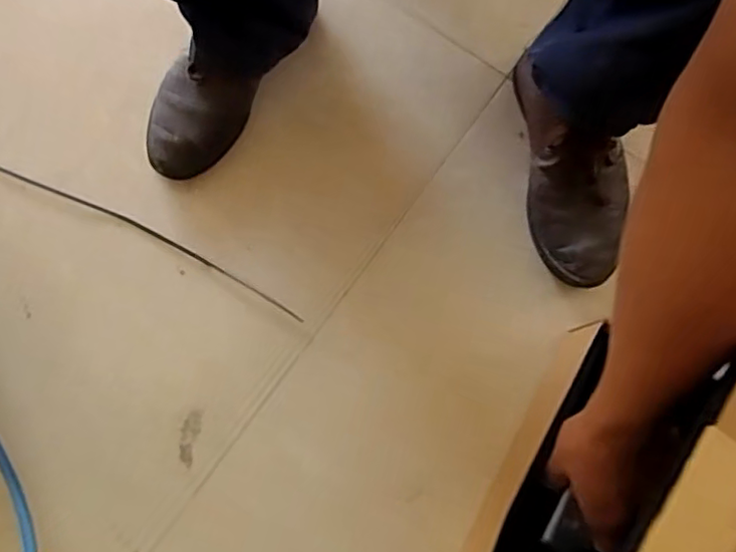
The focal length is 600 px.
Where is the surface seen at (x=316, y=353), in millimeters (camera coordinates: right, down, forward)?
(-54, 78, 601)

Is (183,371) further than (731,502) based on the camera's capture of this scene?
Yes

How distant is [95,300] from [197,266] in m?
0.110

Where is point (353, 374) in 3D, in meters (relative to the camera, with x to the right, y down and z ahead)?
(-0.017, 0.099, 0.606)

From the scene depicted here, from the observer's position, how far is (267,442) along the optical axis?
576 mm

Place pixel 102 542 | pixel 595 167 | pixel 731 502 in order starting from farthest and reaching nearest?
pixel 595 167 > pixel 102 542 > pixel 731 502

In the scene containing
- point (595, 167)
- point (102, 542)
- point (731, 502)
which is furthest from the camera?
point (595, 167)

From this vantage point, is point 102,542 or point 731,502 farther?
point 102,542

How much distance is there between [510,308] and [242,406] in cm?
29.1

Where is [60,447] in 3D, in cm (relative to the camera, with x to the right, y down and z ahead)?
(-28.8, 16.0, 53.6)

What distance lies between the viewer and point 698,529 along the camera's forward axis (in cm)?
32.3

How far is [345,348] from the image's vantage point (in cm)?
60.8

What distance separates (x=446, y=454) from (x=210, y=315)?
10.54 inches

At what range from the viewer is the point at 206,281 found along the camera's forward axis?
0.605 meters

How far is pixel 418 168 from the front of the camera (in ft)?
2.181

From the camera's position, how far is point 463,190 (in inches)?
26.25

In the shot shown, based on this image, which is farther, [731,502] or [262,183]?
[262,183]

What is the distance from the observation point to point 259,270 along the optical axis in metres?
0.613

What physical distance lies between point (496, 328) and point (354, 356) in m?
0.149

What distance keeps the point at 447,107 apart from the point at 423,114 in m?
0.030

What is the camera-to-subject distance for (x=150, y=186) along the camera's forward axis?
0.627m

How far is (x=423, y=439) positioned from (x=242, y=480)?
178 mm

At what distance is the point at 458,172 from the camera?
67.0cm
